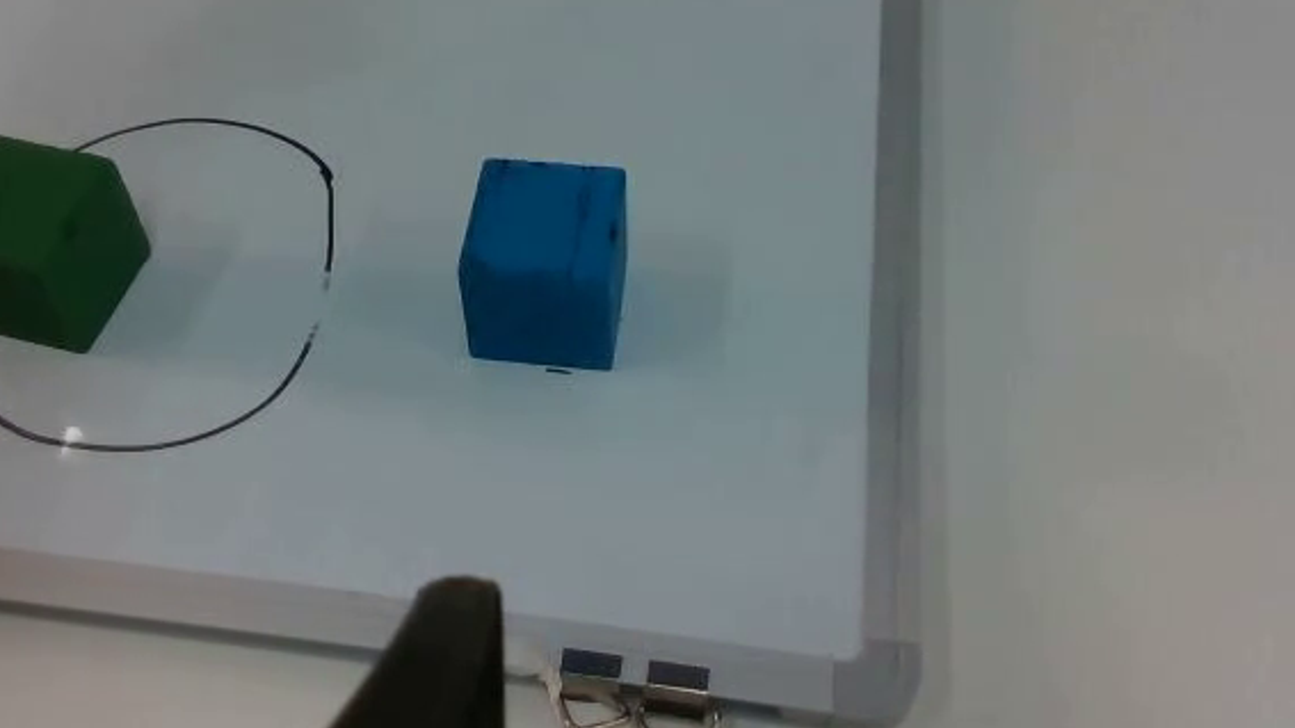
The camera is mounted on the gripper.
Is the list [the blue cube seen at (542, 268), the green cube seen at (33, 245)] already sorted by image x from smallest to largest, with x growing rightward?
No.
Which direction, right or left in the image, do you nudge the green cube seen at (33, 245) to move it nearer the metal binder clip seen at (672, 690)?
Right.
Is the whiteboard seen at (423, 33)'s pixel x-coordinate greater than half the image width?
No.
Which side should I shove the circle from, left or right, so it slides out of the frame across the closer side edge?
Right.
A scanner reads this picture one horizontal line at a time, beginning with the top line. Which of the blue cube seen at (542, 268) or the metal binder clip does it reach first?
The blue cube.
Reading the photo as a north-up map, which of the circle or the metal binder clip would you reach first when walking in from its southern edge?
The metal binder clip.
